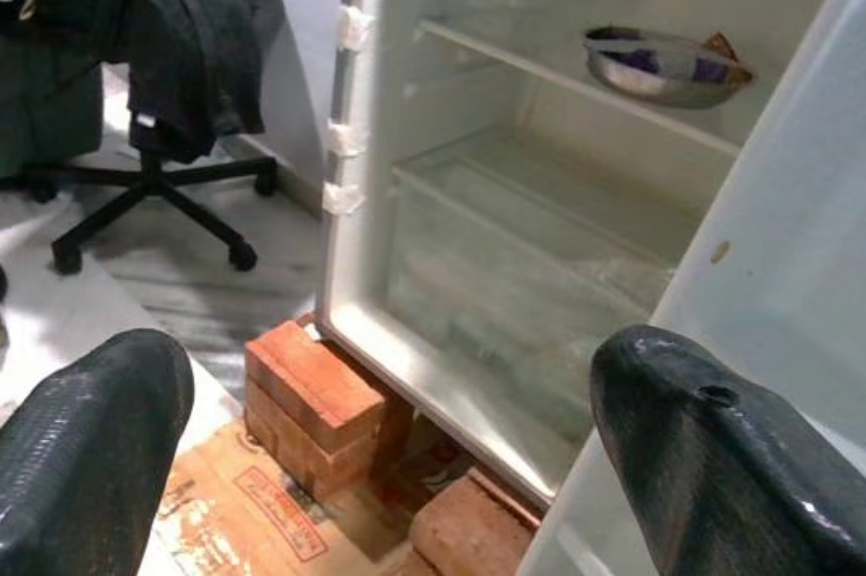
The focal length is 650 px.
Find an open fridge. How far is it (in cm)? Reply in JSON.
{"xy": [526, 249], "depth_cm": 72.9}
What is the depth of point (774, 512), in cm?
6.1
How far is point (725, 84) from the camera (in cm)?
57.3
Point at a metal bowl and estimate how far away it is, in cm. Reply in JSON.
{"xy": [659, 65], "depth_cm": 58.6}
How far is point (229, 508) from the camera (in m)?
0.958
